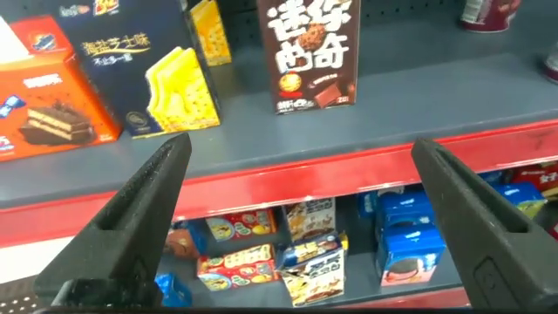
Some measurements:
Q1. Depth to the brown biscuit box at 310,52, please. Use cm. Leave out the unit.
A1. 27.8

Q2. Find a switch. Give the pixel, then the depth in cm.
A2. Switch not visible.

Q3. Depth of the spot at pixel 72,64 from the viewer in cm? Leave out the unit.
A3. 27.5

